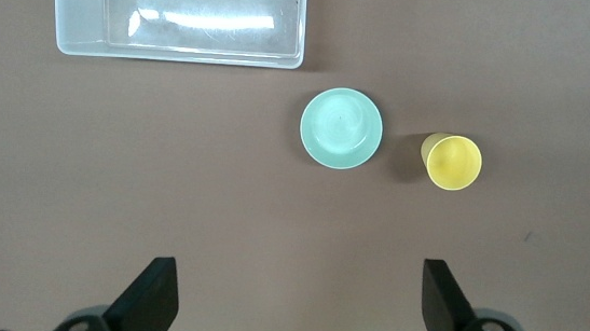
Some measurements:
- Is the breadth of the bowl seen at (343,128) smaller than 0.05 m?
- no
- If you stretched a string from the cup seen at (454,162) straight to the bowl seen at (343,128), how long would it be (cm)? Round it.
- 18 cm
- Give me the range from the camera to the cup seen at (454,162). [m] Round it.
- About 0.63 m.
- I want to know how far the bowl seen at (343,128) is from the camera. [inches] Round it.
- About 26 in from the camera.
